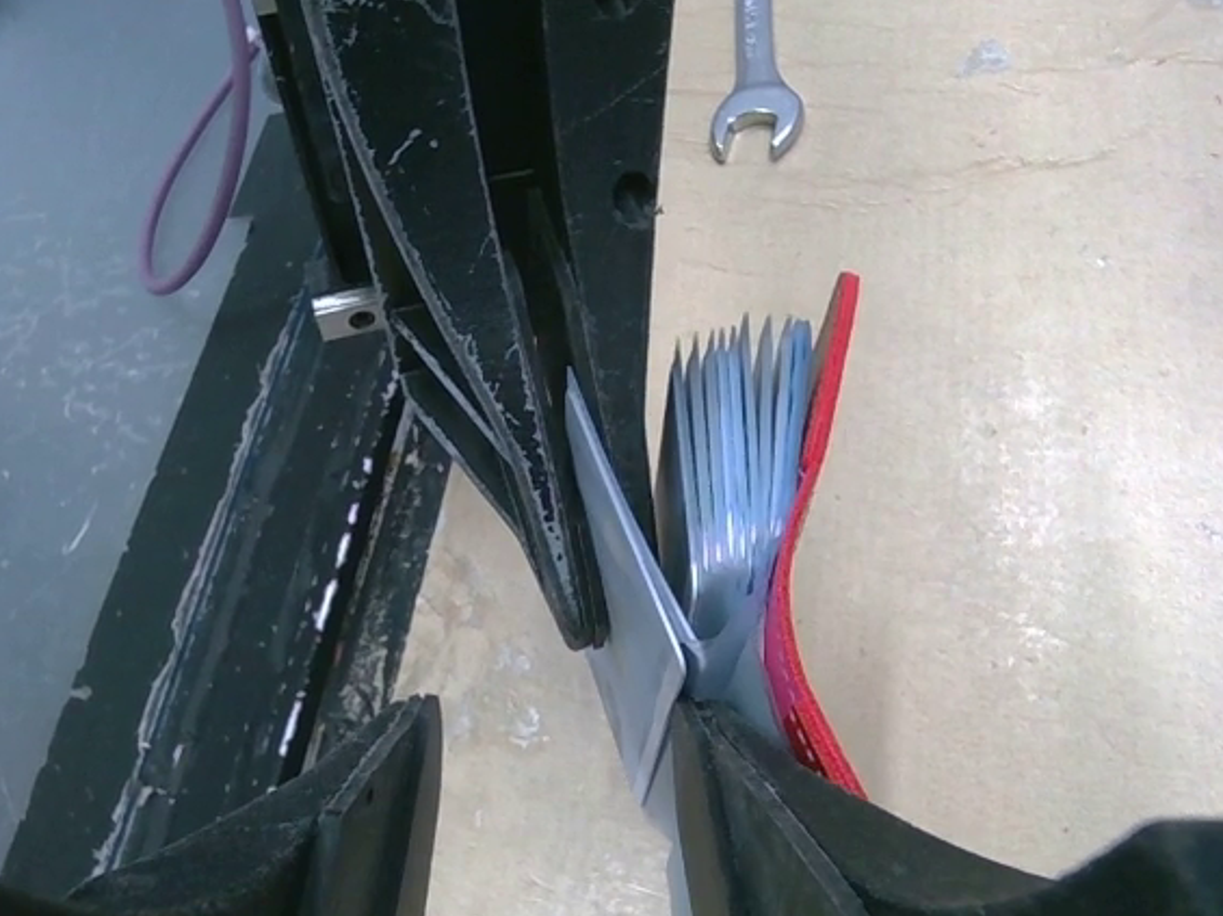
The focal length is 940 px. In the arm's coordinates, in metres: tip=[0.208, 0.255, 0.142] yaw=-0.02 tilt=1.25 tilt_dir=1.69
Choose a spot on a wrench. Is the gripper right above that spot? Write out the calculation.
Wrench: at (758, 105)
Where the gripper would land: (743, 861)
Offset right in the picture ≈ 0.037 m
Offset up in the picture ≈ 0.271 m
Picture right, in the arm's axes = (cos(yaw), sin(yaw)) = (cos(-0.02), sin(-0.02)) = (1.000, -0.020)
Picture up, in the arm's axes = (-sin(yaw), cos(yaw)) = (0.020, 1.000)
Move = offset right × picture right + offset up × picture up = 0.037 × (1.000, -0.020) + 0.271 × (0.020, 1.000) = (0.042, 0.270) m
Target = tip + move = (0.208, 0.255) + (0.042, 0.270) = (0.250, 0.525) m
Distance to move = √(0.042² + 0.270²) = 0.273 m
Lined up (within 0.02 m)? 0.273 ≥ 0.02, so no
